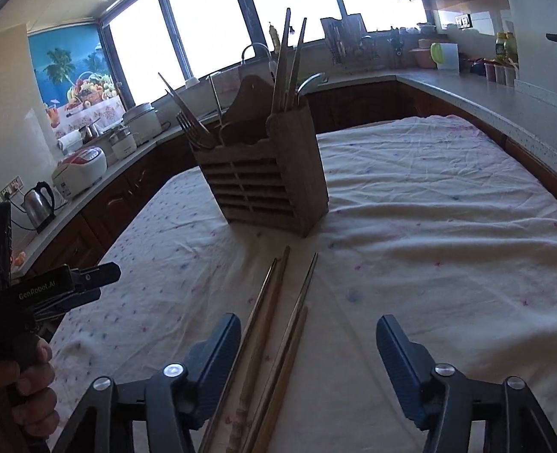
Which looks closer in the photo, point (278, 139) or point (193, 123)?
point (278, 139)

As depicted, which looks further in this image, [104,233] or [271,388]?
[104,233]

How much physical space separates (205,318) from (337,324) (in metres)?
0.129

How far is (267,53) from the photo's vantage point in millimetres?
1580

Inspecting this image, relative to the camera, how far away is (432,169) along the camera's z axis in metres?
0.331

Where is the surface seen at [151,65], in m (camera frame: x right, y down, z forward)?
(-1.170, -1.449, 1.848)

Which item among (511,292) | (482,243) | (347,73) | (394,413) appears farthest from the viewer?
(347,73)

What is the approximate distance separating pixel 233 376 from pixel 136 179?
1432mm

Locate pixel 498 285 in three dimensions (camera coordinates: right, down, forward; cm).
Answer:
(18.2, 4.5, 15.9)

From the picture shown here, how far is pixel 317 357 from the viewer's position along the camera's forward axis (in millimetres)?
174

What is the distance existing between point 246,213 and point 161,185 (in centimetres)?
137.9

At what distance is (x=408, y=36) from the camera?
1.228 m

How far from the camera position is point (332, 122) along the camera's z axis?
4.175 feet

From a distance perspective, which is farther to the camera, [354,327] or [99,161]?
[99,161]

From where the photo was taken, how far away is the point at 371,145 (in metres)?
0.456

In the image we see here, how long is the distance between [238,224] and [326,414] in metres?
0.277

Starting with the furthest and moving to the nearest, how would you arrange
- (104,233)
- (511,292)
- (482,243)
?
(104,233) → (482,243) → (511,292)

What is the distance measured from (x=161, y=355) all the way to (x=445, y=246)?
0.293 meters

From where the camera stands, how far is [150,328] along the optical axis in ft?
0.827

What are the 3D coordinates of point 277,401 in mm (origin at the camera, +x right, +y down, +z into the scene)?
(-4, 119, 152)

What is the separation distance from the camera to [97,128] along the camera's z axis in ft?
5.232

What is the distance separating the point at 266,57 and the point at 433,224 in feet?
5.907

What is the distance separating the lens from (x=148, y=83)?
195.4 cm
